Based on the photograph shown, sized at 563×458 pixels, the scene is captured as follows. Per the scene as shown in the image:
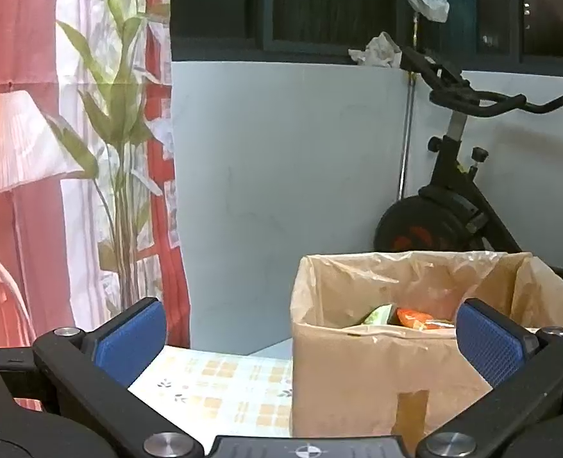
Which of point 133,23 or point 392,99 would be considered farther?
point 392,99

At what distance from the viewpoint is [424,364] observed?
15.74 inches

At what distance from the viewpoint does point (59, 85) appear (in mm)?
597

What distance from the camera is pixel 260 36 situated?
4.968ft

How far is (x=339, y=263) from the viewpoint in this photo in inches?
23.03

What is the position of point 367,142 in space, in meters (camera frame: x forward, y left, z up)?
(1.765, -0.323, 0.323)

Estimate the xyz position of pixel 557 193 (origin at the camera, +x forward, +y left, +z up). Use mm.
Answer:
(1431, -932, 107)

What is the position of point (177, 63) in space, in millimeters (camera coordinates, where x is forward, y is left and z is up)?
(1225, 287, 441)

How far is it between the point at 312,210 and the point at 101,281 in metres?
0.99

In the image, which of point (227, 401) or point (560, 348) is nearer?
point (560, 348)

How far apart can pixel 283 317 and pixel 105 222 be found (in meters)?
1.01

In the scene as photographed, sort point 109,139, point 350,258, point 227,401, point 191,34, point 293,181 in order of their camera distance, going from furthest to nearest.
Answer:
point 293,181, point 191,34, point 109,139, point 227,401, point 350,258

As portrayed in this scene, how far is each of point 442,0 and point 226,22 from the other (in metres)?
0.89

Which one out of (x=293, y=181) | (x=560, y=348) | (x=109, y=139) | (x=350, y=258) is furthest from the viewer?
(x=293, y=181)

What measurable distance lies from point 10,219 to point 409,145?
1654 mm

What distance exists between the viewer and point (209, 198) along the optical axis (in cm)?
138.4

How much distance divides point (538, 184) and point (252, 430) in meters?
1.35

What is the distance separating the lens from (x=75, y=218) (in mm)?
679

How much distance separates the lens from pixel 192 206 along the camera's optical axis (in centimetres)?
135.0

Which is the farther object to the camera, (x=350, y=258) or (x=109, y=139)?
(x=109, y=139)

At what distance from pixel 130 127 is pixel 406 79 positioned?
1350 mm

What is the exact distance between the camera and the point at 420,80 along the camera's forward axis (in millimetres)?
1824

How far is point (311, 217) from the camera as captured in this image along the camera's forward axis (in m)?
1.66
